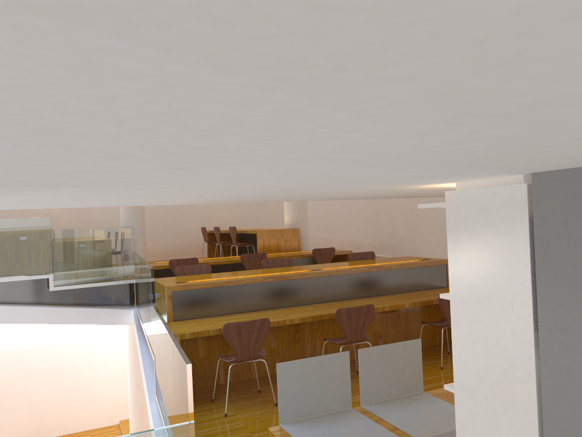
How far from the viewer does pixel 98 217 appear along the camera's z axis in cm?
1055

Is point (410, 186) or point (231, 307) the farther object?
point (231, 307)

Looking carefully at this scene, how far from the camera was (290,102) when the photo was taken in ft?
1.45

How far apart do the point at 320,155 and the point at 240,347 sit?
10.7ft

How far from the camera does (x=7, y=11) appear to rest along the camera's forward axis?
23cm

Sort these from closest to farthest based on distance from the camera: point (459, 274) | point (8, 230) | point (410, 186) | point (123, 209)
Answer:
point (459, 274) → point (410, 186) → point (8, 230) → point (123, 209)

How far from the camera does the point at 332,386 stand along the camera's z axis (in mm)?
2876

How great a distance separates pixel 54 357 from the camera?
400 inches

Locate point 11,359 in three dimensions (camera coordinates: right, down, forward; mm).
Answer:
(-5456, 2748, 9845)

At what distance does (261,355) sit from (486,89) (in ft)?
12.2

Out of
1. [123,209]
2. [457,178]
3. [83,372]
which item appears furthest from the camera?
[83,372]

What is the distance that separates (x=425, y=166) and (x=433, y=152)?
0.25 m

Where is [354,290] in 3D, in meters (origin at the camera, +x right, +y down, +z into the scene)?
(0.65, 0.74, 5.19)

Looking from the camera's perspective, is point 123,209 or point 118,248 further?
point 123,209

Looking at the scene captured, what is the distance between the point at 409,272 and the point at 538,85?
5219 millimetres

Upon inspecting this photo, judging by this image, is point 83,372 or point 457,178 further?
point 83,372

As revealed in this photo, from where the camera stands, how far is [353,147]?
0.74 metres

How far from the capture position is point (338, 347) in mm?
5042

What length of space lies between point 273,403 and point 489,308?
2.77m

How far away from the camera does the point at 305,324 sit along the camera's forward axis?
193 inches

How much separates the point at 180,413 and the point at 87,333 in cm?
867

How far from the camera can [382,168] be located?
1091 mm

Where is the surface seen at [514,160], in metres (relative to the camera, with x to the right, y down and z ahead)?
(0.47, -0.12, 1.06)
